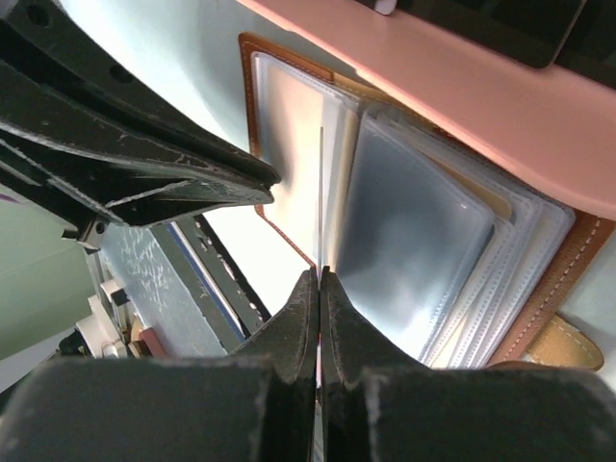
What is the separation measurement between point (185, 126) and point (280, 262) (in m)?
0.105

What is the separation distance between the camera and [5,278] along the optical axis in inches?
59.93

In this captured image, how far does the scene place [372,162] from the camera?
0.138m

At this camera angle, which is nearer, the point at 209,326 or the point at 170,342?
the point at 209,326

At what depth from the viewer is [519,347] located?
0.135 m

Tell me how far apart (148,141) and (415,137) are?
0.111 m

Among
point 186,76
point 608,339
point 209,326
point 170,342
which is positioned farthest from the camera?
point 170,342

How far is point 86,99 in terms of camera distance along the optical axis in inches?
6.81

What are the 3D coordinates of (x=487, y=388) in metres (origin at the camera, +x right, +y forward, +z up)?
(0.014, 0.032, -0.012)

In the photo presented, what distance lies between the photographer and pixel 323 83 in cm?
15.1

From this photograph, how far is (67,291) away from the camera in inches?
70.28

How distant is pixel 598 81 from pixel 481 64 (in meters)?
0.025

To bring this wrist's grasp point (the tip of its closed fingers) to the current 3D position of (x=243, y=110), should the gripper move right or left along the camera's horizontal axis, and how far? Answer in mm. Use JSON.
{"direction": "left", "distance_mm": 38}

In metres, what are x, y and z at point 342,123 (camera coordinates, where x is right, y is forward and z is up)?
(0.012, 0.148, 0.038)

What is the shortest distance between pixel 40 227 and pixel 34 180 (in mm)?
1535

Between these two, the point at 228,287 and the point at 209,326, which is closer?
the point at 228,287

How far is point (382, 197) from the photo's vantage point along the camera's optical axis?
0.459ft

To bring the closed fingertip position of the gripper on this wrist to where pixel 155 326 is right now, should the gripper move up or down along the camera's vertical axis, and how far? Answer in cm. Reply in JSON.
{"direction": "down", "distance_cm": 14.0}

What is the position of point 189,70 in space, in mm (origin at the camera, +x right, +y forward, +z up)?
(-71, 250, 96)

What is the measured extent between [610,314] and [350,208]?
0.293 feet

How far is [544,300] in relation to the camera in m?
0.121

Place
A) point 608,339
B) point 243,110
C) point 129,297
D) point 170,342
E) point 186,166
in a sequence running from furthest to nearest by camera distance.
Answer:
point 129,297 > point 170,342 > point 243,110 > point 186,166 > point 608,339

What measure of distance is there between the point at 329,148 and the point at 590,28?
92 mm

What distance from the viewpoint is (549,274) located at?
0.379 ft

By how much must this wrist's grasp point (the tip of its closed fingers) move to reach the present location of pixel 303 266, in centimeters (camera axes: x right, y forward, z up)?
(-0.7, 8.7, -0.3)

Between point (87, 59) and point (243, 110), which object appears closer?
point (87, 59)

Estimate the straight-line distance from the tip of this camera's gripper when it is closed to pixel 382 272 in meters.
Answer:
0.024
